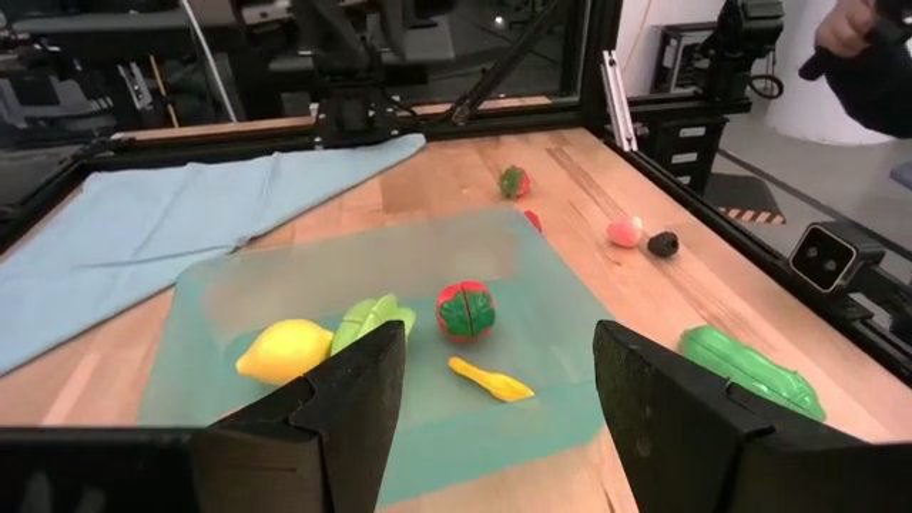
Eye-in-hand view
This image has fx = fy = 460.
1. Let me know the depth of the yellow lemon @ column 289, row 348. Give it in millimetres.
295 mm
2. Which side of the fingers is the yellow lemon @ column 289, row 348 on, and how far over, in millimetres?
left by 120 mm
